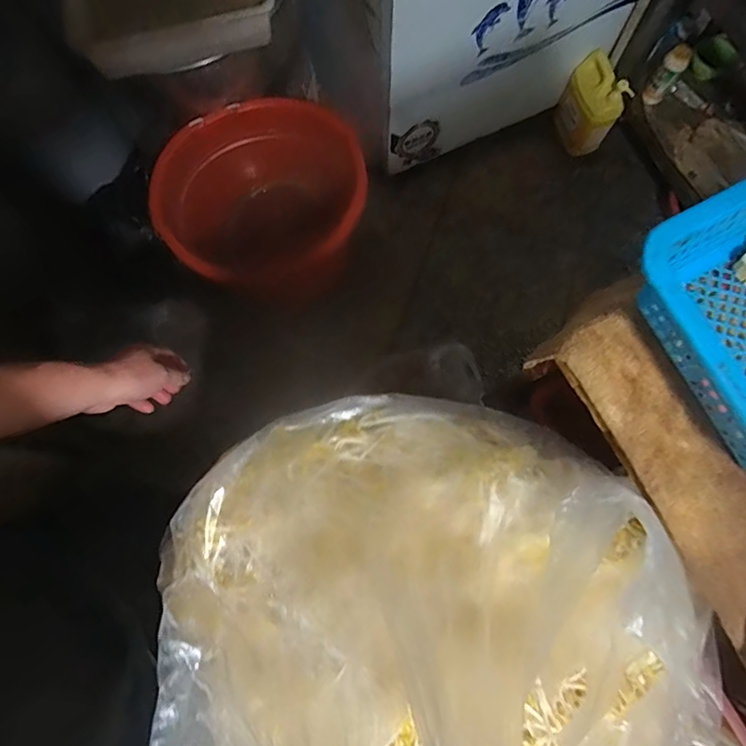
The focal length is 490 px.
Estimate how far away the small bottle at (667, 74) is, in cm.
131.6
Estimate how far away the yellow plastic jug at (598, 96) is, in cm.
143.1
